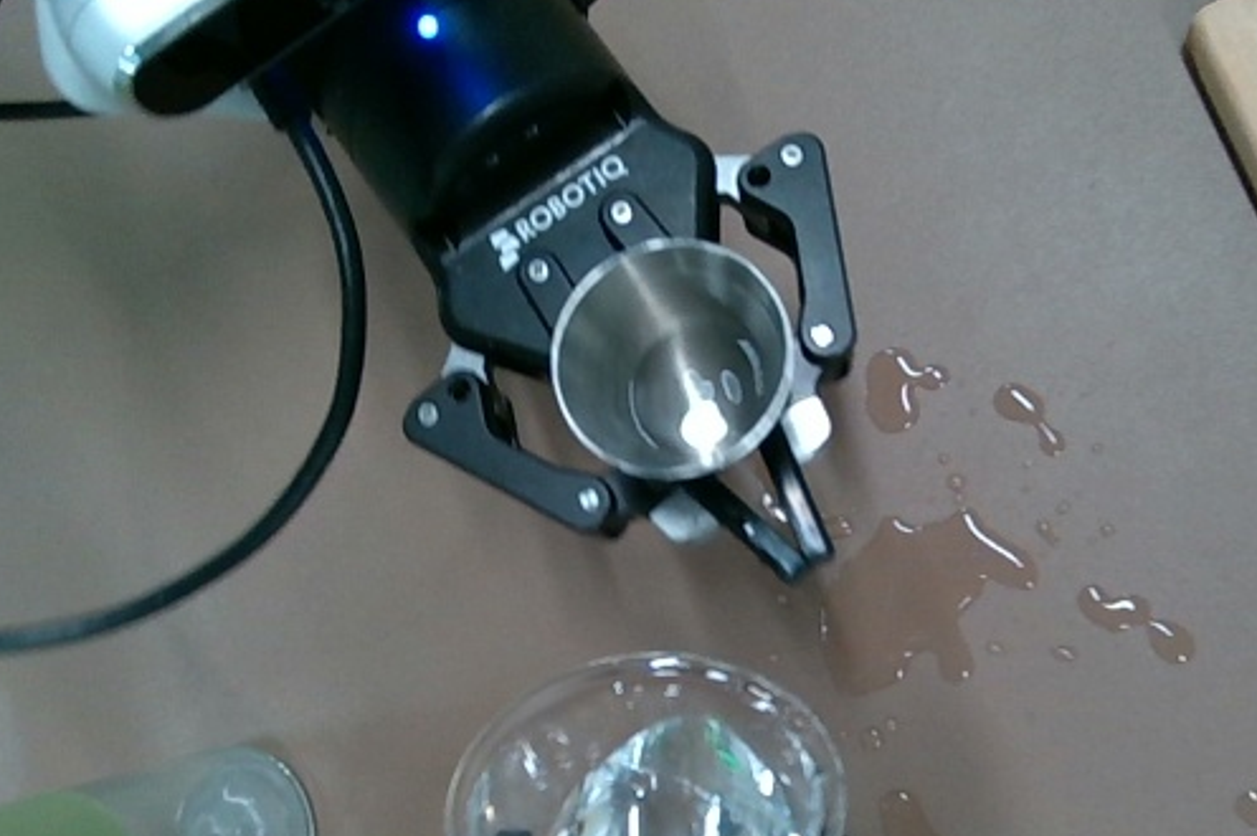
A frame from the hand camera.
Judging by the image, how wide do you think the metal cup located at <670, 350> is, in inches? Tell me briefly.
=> Just about 1.8 inches.
